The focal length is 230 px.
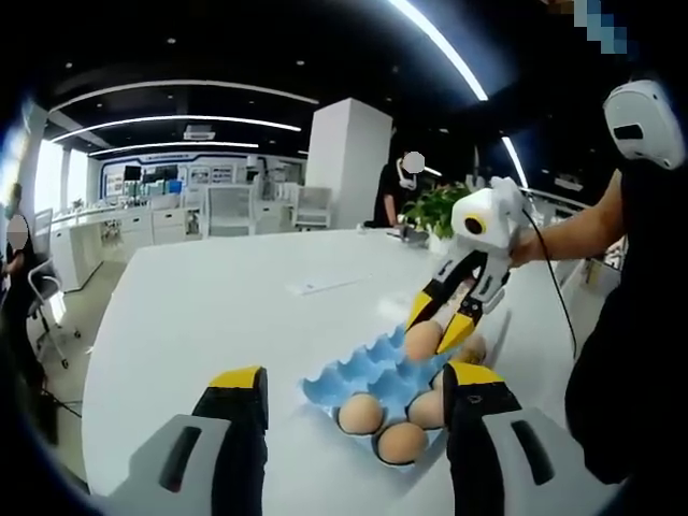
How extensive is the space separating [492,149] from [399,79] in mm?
2830

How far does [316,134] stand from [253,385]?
4.36 m

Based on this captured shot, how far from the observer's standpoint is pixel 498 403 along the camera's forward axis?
64 mm

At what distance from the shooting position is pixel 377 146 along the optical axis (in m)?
3.51

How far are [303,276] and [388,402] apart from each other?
42.7 centimetres

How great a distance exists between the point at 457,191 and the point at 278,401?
3.240 feet

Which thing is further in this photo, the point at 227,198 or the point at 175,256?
the point at 227,198

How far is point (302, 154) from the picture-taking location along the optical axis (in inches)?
241.57

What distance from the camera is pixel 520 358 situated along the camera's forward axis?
30.2cm

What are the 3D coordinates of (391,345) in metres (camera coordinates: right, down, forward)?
(0.057, 0.120, 0.305)

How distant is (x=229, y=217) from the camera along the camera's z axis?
1798 mm

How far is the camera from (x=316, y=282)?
1.850ft

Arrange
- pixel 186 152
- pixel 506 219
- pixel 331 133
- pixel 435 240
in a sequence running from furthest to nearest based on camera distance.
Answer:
pixel 186 152 > pixel 331 133 > pixel 435 240 > pixel 506 219

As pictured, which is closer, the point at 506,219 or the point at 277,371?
the point at 506,219

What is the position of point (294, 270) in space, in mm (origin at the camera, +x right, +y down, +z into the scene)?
(-160, 26, 622)

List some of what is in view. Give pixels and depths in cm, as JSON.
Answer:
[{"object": "potted plant", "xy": [435, 206], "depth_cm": 92.3}, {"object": "held egg", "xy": [424, 339], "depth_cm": 21.9}, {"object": "tray", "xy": [371, 375], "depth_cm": 24.4}, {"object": "wide white table", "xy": [215, 311], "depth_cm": 36.6}]

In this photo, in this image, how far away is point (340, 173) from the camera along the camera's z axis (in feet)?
10.84

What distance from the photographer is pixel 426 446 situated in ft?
0.46
